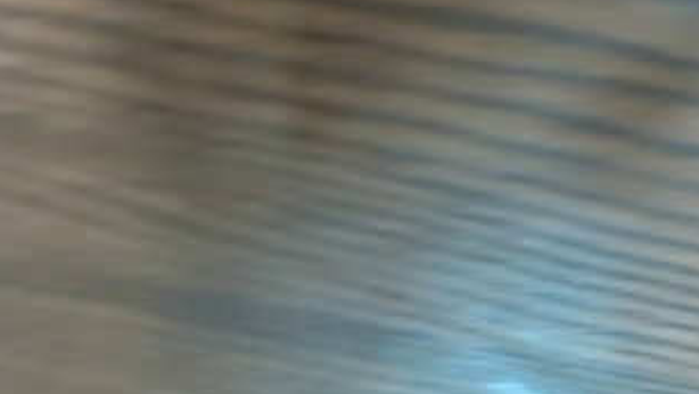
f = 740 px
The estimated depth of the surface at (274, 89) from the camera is 0.124 metres.
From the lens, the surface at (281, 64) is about 0.122 metres away.
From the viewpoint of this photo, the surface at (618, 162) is 0.116 metres away.
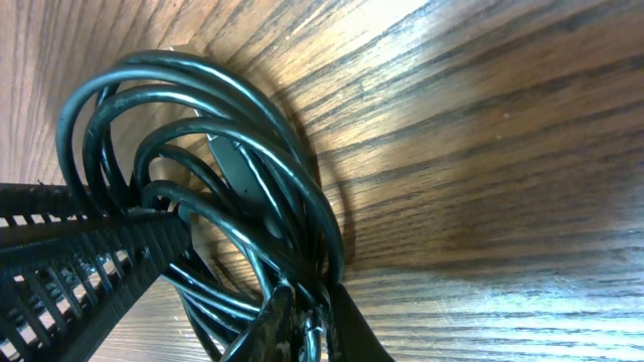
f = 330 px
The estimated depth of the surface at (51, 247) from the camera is 0.087 metres.
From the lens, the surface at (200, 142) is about 0.119 metres away.
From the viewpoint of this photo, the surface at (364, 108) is 0.084 metres away.
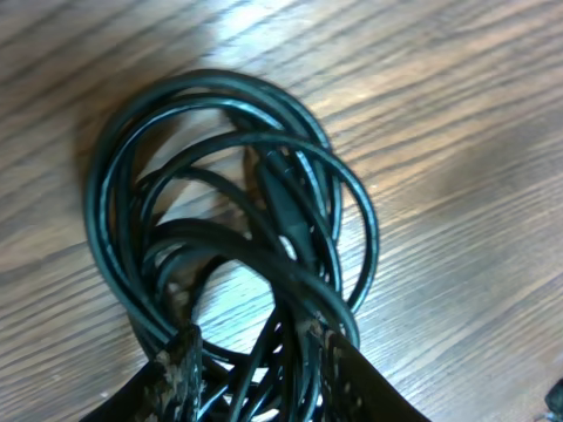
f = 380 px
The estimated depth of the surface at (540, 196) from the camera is 0.201 metres.
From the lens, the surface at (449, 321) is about 0.224 metres away.
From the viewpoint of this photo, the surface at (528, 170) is 0.190 metres away.
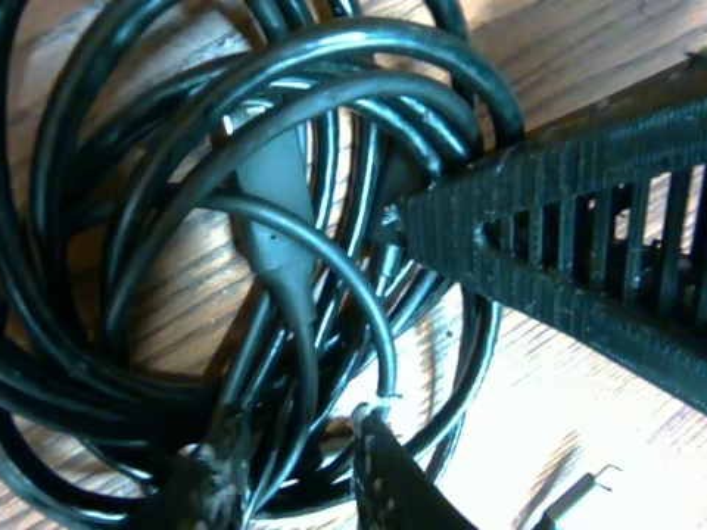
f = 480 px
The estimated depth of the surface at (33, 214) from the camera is 0.073 metres.
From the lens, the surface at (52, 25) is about 0.070 metres away.
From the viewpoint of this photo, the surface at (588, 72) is 0.121 metres away.
